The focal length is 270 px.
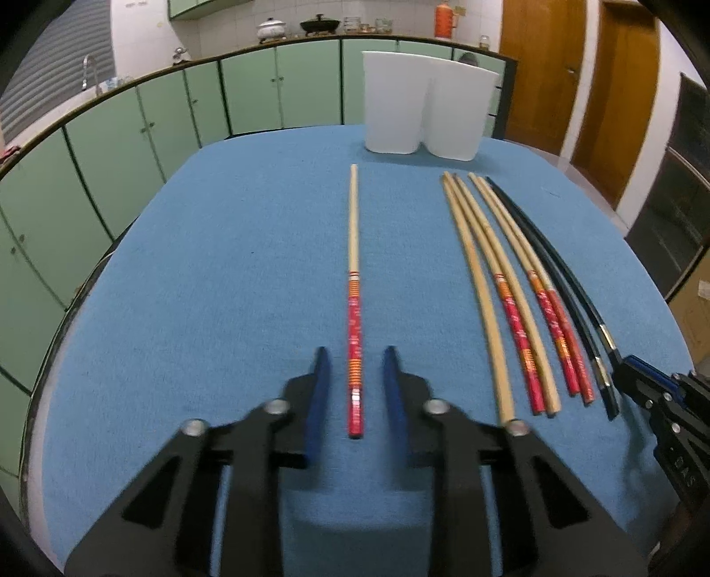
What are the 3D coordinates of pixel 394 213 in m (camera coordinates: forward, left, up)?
(0.207, -0.030, 0.061)

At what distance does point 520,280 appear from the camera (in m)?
0.162

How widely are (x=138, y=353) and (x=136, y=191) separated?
4.812 ft

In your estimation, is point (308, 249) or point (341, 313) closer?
point (341, 313)

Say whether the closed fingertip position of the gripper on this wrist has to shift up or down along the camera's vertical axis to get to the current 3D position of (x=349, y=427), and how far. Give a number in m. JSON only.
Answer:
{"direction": "down", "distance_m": 0.023}

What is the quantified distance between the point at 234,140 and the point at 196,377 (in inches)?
15.04

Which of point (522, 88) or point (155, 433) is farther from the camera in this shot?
point (522, 88)

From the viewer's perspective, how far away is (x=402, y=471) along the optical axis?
0.094 metres

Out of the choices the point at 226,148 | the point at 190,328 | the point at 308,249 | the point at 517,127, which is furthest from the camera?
the point at 517,127

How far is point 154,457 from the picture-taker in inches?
1.95

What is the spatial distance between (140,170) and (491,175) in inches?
62.05

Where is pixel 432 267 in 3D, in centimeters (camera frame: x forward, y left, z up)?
(16.9, -4.9, 1.5)

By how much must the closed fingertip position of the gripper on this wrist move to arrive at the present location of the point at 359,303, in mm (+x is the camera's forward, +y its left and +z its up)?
(19, -2, 28)

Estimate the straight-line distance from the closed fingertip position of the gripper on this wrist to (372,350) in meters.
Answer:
0.010

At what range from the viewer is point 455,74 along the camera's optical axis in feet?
0.664

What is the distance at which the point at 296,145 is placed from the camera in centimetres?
31.3

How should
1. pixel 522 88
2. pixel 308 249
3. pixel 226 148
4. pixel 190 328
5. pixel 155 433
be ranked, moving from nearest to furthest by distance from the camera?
pixel 155 433 → pixel 190 328 → pixel 308 249 → pixel 226 148 → pixel 522 88

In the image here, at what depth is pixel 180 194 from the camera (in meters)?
0.247

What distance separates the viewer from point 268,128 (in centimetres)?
180.0

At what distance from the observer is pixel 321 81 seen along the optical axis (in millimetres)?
1483

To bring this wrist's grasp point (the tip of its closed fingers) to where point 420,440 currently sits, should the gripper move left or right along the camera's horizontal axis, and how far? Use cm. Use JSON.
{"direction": "right", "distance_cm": 1.9}

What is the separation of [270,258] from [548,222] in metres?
0.253

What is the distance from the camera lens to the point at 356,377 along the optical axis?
120mm

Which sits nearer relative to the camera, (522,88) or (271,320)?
(271,320)

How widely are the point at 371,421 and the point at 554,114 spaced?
3029 millimetres

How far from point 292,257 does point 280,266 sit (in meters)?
0.011

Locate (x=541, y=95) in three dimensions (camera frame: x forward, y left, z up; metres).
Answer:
(1.576, -1.715, 1.809)
